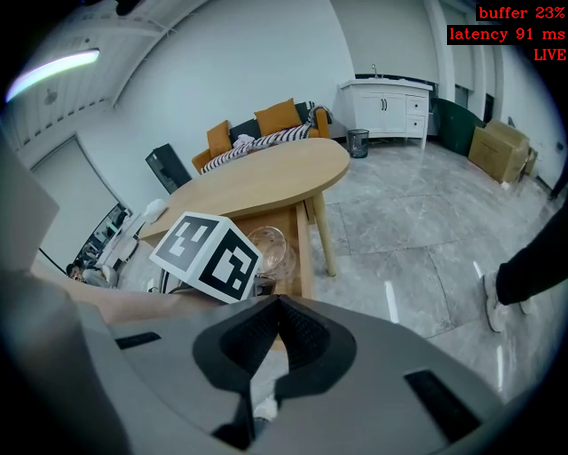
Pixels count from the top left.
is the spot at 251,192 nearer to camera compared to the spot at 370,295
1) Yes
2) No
1
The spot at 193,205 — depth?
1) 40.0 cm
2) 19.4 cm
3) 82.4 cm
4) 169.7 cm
1
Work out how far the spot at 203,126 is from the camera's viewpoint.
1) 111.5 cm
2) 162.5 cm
2
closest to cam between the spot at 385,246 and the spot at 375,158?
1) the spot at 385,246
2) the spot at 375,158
1
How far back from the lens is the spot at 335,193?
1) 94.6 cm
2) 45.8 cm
1
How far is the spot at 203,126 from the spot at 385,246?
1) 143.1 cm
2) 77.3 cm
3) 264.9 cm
3
